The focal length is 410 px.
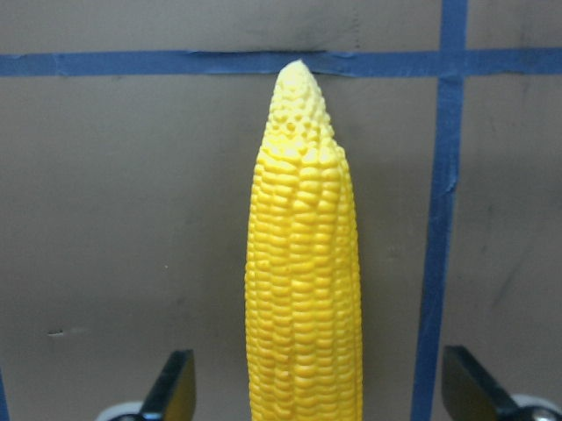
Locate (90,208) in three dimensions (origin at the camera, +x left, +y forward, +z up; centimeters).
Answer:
(9.6, 20.1, 0.1)

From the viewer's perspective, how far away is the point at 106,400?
22.6cm

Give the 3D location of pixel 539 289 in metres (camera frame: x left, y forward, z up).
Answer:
(-0.113, 0.179, -0.036)

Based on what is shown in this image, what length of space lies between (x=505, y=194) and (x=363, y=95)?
7.3 centimetres

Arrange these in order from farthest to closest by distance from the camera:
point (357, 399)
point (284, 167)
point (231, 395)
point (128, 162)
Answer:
1. point (231, 395)
2. point (128, 162)
3. point (357, 399)
4. point (284, 167)

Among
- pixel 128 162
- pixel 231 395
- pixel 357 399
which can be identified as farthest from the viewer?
pixel 231 395

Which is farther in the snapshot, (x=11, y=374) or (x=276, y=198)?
(x=11, y=374)

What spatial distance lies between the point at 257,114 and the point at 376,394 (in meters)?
0.148

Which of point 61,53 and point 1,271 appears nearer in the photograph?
point 61,53

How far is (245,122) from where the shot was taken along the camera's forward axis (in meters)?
0.181

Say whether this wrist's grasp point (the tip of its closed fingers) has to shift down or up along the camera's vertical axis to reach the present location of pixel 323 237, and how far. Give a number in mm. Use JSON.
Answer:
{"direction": "up", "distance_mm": 49}

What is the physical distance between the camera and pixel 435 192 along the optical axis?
0.176m

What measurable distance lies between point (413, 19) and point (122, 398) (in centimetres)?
23.8

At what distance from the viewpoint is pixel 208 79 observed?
0.588ft

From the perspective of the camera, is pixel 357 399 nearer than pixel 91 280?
Yes

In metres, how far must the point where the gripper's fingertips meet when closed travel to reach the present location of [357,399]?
0.027

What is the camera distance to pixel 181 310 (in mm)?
207

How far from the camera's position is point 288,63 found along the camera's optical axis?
0.173m

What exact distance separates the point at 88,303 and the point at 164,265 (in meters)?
0.050

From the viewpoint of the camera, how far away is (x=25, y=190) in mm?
204

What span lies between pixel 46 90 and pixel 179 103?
0.066 metres

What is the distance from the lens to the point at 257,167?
153 mm

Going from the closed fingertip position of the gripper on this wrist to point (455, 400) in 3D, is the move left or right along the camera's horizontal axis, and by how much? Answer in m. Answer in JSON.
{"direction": "right", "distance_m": 0.045}

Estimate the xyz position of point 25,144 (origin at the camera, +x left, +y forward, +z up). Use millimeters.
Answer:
(127, 198, 32)

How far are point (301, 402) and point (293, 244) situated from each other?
6.1 centimetres

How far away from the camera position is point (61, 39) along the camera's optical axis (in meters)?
0.184

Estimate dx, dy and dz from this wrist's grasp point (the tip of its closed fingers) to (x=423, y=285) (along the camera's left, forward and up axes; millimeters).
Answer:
(-52, 26, 24)
